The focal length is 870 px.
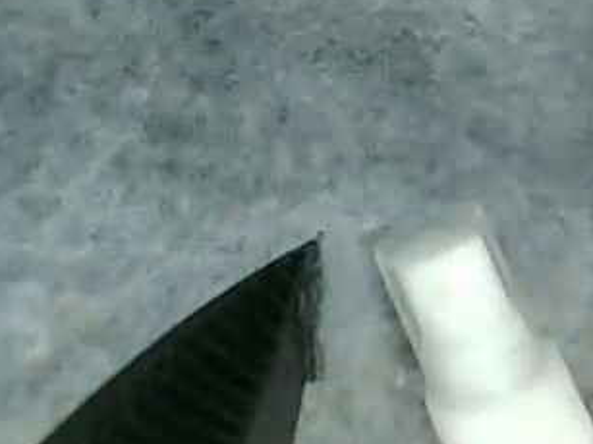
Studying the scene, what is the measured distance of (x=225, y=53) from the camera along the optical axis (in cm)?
12.9

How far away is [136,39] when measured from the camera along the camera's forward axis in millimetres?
129

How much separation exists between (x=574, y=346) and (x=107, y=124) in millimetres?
81

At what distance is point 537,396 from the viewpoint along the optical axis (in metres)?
0.123

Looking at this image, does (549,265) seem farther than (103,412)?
Yes

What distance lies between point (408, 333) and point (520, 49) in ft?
0.152

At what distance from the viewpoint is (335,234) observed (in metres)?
0.137

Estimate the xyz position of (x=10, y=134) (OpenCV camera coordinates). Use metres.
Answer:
(-0.043, -0.013, 0.134)

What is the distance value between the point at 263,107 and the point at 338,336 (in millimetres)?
39

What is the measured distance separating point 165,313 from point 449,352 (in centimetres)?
4.5

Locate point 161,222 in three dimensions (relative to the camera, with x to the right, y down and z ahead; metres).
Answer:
(-0.021, 0.000, 0.137)

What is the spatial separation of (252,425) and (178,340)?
0.016 m

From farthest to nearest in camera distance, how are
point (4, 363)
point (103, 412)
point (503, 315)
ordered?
point (4, 363) > point (503, 315) > point (103, 412)

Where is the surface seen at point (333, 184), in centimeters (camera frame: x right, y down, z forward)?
(0.6, -0.6, 13.4)

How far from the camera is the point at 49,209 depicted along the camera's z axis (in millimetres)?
137

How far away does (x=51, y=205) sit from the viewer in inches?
5.37

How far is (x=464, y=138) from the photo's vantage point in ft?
0.433

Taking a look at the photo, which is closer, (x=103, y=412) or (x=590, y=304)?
(x=103, y=412)

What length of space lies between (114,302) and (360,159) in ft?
0.145

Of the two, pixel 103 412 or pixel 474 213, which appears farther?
pixel 474 213

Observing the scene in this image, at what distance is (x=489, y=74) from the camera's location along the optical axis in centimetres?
12.9

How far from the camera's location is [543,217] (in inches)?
5.31

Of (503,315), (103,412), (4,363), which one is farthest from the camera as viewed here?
(4,363)
